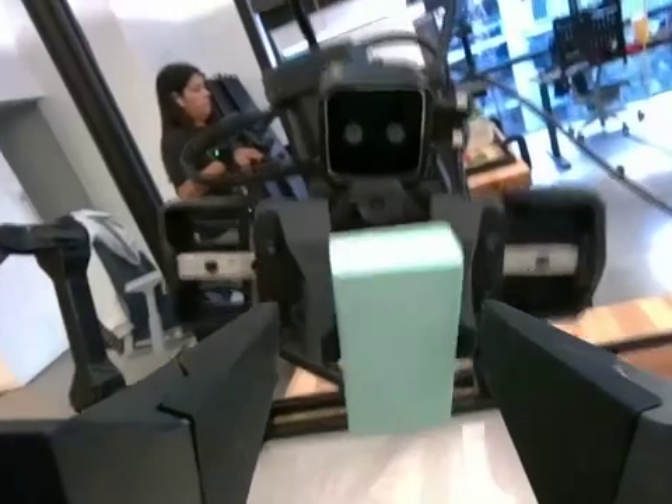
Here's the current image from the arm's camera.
Q1. Give me the fingertip distance to the block @ (391,329). Give it in millimeters. No need to be exact. Leave out the unit.
A1. 5

